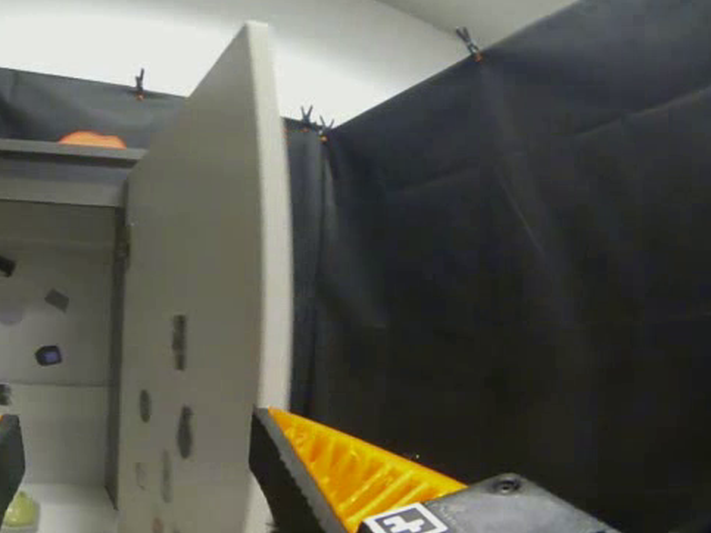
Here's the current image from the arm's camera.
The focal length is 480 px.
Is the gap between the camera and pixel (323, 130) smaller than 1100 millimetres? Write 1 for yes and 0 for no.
0
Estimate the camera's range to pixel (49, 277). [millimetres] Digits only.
688
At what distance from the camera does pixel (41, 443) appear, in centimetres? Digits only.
65
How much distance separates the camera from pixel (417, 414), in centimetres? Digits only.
114
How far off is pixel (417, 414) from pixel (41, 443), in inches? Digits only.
33
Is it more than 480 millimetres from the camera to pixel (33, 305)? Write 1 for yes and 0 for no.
1
